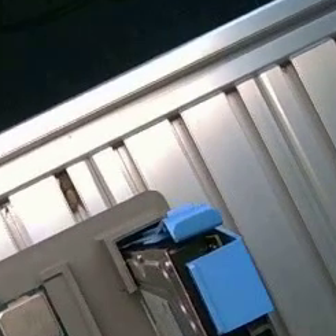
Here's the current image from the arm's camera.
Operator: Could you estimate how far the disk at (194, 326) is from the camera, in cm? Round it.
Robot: 19 centimeters.
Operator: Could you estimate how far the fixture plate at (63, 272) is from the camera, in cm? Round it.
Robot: 31 centimeters.
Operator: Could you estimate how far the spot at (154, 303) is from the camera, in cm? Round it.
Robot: 26 centimeters.
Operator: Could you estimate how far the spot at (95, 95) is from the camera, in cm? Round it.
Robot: 35 centimeters.
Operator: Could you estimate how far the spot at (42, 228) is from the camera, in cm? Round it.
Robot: 33 centimeters.
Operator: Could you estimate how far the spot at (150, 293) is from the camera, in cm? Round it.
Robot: 26 centimeters.
